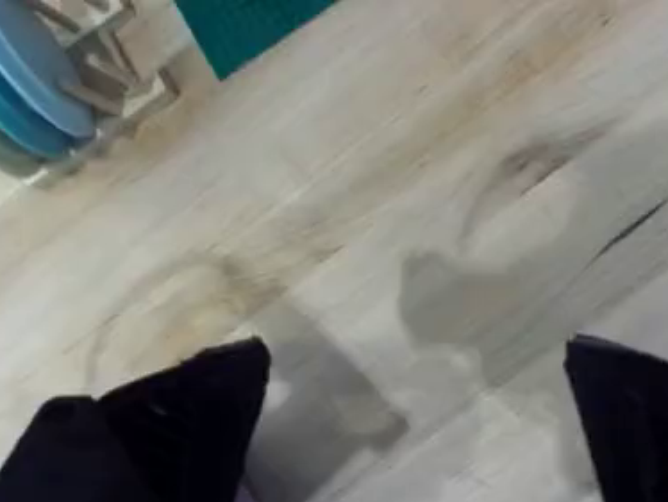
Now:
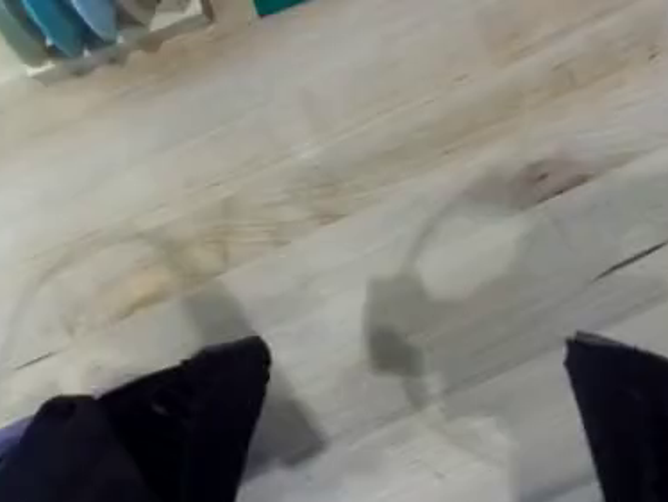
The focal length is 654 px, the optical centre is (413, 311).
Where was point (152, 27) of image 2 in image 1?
[125, 114]
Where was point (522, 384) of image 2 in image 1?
[545, 377]
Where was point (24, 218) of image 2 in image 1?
[52, 315]
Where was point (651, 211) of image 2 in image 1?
[638, 176]
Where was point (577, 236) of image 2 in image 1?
[569, 218]
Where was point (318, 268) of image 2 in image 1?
[324, 304]
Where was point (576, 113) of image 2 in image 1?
[541, 97]
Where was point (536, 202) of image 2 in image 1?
[520, 194]
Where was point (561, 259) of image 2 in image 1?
[558, 245]
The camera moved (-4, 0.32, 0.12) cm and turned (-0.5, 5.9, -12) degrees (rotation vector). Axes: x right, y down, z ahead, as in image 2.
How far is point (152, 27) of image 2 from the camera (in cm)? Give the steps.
Match in image 1: (125, 114)
Lens distortion: small
Without the rotation = (125, 114) rotated by (0.5, -5.9, 12) degrees = (92, 32)
Disparity in x = 92 - 152 = -60 px
Pixels from centre = 92 - 413 = -321 px
Depth = (focal length × move right - pixels from centre × move ahead) / disparity = (654 × (-4) - (-321) × 0.12) / (-60) = (-2616 - (-38.52)) / (-60) = -2577.48 / (-60) = 43.0 cm
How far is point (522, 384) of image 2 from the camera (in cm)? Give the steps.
Match in image 1: (545, 377)
Lens distortion: small
Without the rotation = (545, 377) rotated by (0.5, -5.9, 12) degrees = (461, 389)
Disparity in x = 461 - 522 = -61 px
Pixels from centre = 461 - 413 = 48 px
Depth = (focal length × move right - pixels from centre × move ahead) / disparity = (654 × (-4) - 48 × 0.12) / (-61) = (-2616 - 5.76) / (-61) = -2621.76 / (-61) = 43.0 cm
